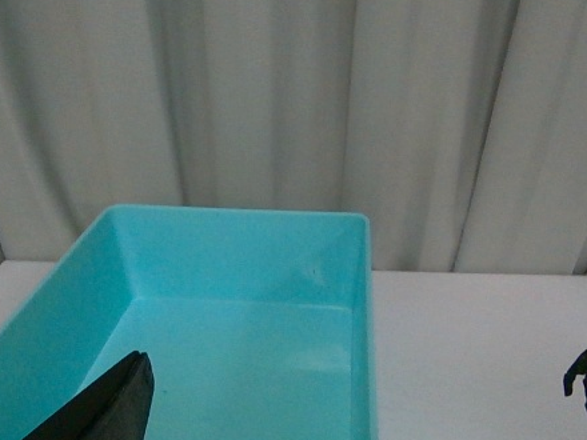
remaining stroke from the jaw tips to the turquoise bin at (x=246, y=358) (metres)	0.274
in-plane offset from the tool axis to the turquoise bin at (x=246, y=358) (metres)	left by 0.064, then down by 0.248
